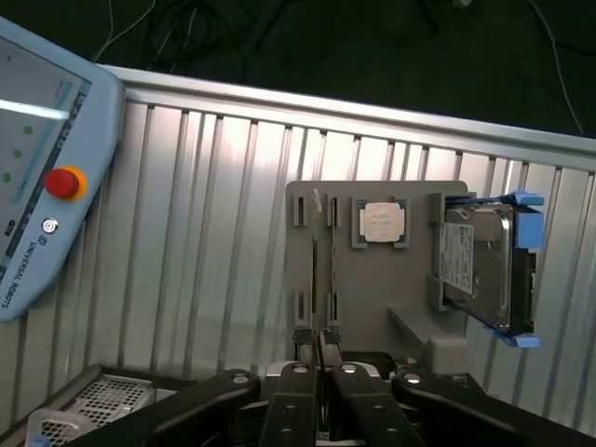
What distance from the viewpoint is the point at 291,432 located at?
7.4cm

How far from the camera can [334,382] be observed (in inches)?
4.11

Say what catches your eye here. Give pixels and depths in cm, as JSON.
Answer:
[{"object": "teach pendant", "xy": [47, 178], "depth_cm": 36.2}]

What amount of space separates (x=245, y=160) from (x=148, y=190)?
0.118m

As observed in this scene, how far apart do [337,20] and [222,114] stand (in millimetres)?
992

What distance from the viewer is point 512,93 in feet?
4.034

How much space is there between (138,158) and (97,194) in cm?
6.4

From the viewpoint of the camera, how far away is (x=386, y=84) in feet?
3.988

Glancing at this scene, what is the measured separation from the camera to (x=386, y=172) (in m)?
0.426

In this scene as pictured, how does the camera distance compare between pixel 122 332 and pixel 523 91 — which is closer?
pixel 122 332

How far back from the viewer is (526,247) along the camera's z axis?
10.58 inches

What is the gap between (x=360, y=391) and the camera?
0.095 m

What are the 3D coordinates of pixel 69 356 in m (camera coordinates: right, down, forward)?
(-0.273, 0.154, 0.434)

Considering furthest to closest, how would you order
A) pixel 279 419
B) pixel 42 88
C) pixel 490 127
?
pixel 490 127 > pixel 42 88 > pixel 279 419

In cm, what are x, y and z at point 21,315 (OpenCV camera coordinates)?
(-30.4, 9.7, 40.1)

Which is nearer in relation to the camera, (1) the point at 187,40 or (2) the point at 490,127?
(2) the point at 490,127

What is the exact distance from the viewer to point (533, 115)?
1.233 meters

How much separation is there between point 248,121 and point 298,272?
0.183 meters
